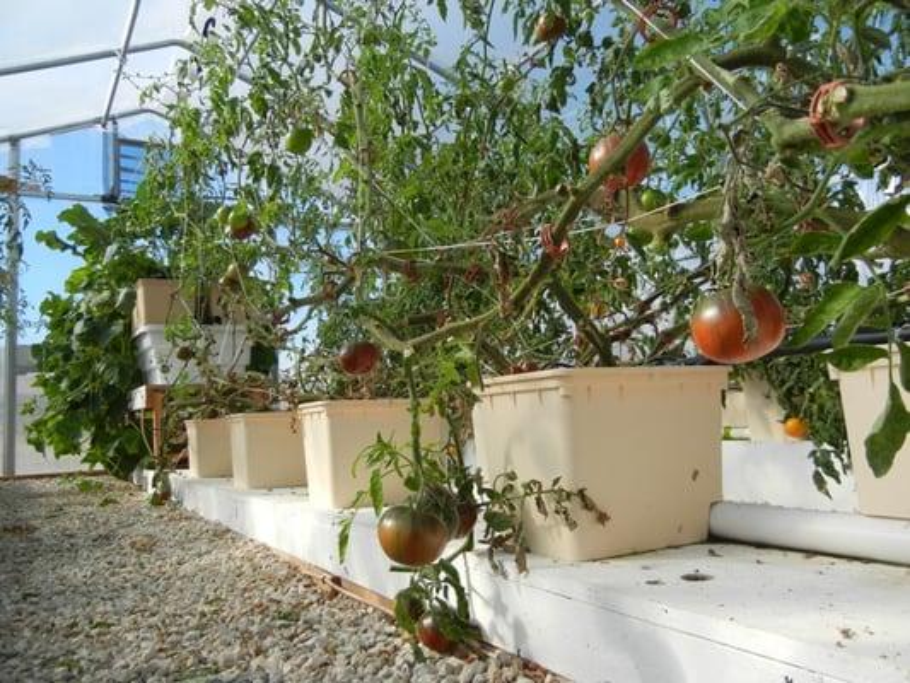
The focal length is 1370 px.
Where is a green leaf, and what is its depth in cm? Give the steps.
Location: (886, 434)
Endpoints: (876, 475), (897, 386)
Size in the image = √((897 − 876)² + (475 − 386)²) = 91 px
Physical size ≈ 6.9 cm
Distance = focal length × physical size ÷ size in the image = 1370 × 6.9 ÷ 91 = 103.9 cm
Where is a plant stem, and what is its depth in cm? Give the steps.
Location: (414, 420)
Endpoints: (408, 354), (420, 489)
Size in the image = √((420 − 408)² + (489 − 354)²) = 136 px
Physical size ≈ 15.3 cm
Distance = focal length × physical size ÷ size in the image = 1370 × 15.3 ÷ 136 = 154.1 cm
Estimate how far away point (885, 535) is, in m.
1.487
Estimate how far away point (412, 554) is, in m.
1.510
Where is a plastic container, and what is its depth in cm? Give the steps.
Location: (610, 451)
Endpoints: (475, 431), (719, 470)
Size in the image = √((719 − 475)² + (470 − 431)²) = 247 px
Physical size ≈ 29.6 cm
Distance = focal length × physical size ÷ size in the image = 1370 × 29.6 ÷ 247 = 164.2 cm
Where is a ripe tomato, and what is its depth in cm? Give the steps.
Location: (731, 330)
Endpoints: (692, 333), (786, 321)
Size in the image = √((786 − 692)² + (333 − 321)²) = 95 px
Physical size ≈ 8.5 cm
Distance = focal length × physical size ÷ size in the image = 1370 × 8.5 ÷ 95 = 122.6 cm
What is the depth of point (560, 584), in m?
1.504
